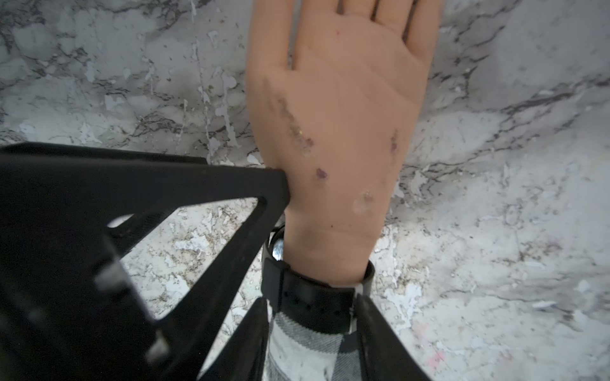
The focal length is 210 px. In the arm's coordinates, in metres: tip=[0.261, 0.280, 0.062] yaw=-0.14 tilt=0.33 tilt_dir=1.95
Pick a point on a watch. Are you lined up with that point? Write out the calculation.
Watch: at (318, 304)
Going straight down, the gripper lands at: (309, 303)
Gap right in the picture ≈ 0.005 m
Gap up in the picture ≈ 0.000 m
Picture right, in the arm's axes = (cos(yaw), sin(yaw)) = (cos(-0.14), sin(-0.14)) = (0.990, -0.140)
Picture up, in the arm's axes = (-sin(yaw), cos(yaw)) = (0.140, 0.990)
Move = gap right · picture right + gap up · picture up = 0.005 · (0.990, -0.140) + 0.000 · (0.140, 0.990) = (0.005, -0.001) m
New position = tip + move = (0.261, 0.280) + (0.005, -0.001) = (0.266, 0.279) m
Length of the move = √(0.005² + (-0.001)²) = 0.005 m
Lined up (within 0.02 m)? 0.005 < 0.02, so yes
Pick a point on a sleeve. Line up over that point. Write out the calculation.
Sleeve: at (308, 355)
Going straight down, the gripper lands at: (309, 303)
Gap right in the picture ≈ 0.001 m
Gap up in the picture ≈ -0.025 m
Picture right, in the arm's axes = (cos(yaw), sin(yaw)) = (cos(-0.14), sin(-0.14)) = (0.990, -0.140)
Picture up, in the arm's axes = (-sin(yaw), cos(yaw)) = (0.140, 0.990)
Move = gap right · picture right + gap up · picture up = 0.001 · (0.990, -0.140) + (-0.025) · (0.140, 0.990) = (-0.003, -0.025) m
New position = tip + move = (0.261, 0.280) + (-0.003, -0.025) = (0.258, 0.255) m
Length of the move = √((-0.003)² + (-0.025)²) = 0.025 m
Lined up to begin with (within 0.02 m)? 0.025 ≥ 0.02, so no
